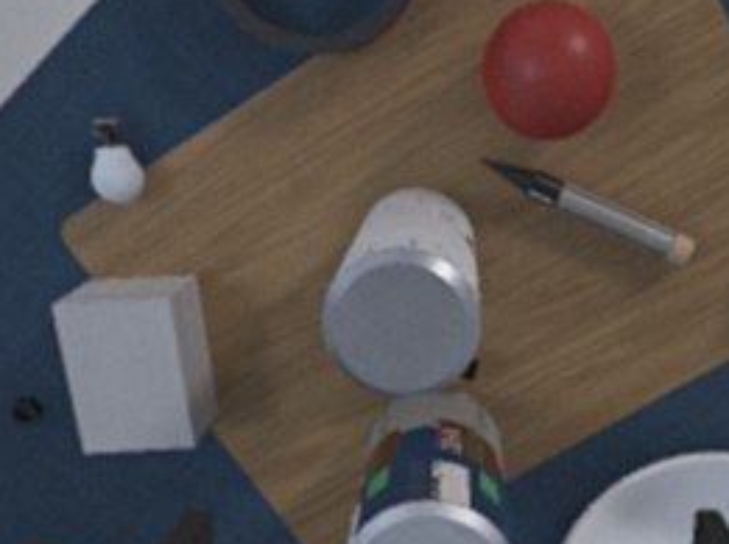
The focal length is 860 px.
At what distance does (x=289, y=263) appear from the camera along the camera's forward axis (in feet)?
1.391

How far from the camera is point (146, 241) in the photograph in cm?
42.8

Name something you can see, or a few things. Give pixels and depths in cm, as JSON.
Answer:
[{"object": "ball", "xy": [548, 71], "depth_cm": 33.5}, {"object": "bulb", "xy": [115, 165], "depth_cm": 40.2}, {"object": "block", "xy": [138, 364], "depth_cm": 39.9}, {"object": "can", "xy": [406, 297], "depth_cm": 28.3}, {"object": "marker", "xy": [596, 210], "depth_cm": 38.9}]

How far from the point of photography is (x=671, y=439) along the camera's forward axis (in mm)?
426

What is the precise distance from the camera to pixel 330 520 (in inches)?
17.96
